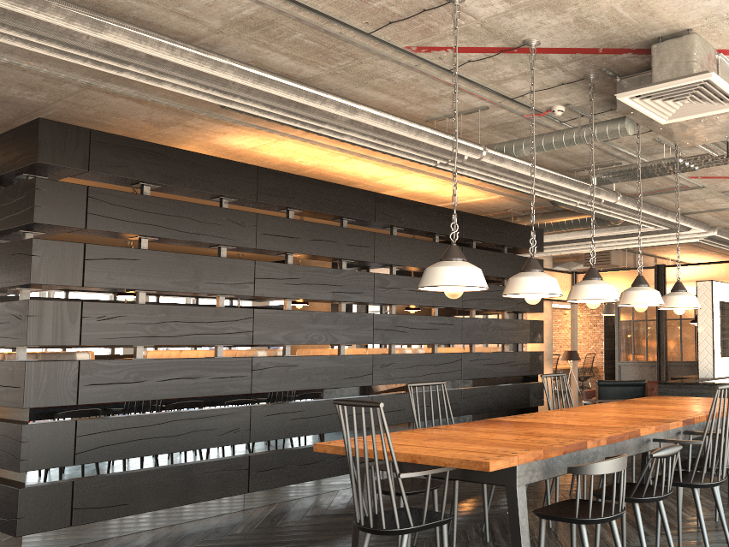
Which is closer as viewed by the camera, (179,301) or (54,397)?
(54,397)

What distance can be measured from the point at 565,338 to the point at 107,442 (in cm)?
1555

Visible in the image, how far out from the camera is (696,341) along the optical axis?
1257 cm

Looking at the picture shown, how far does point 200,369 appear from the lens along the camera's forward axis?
19.3 feet

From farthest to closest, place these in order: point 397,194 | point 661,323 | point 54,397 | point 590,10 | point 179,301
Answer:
point 179,301, point 661,323, point 397,194, point 54,397, point 590,10

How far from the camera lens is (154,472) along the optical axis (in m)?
5.62

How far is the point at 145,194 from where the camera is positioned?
19.2 ft

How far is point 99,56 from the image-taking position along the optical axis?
413cm

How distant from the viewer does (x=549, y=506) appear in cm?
345

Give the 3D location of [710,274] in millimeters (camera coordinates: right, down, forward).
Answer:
(5937, -2, 11450)

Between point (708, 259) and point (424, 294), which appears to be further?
point (708, 259)

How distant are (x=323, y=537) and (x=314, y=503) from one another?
112 cm

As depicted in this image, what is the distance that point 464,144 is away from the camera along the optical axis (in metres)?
5.30

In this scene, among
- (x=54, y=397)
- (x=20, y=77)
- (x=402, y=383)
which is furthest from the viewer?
(x=402, y=383)

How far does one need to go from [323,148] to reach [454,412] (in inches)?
117

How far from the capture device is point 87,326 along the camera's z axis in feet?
17.8

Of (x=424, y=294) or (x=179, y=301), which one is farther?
(x=179, y=301)

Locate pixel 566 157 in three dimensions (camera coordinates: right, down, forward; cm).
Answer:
(190, -114, 671)

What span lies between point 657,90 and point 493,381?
4883mm

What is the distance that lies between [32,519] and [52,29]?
3003 millimetres

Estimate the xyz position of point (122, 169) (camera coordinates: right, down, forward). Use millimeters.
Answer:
(-1585, -710, 5649)

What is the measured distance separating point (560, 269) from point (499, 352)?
6885 millimetres

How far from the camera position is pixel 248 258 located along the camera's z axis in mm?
12292
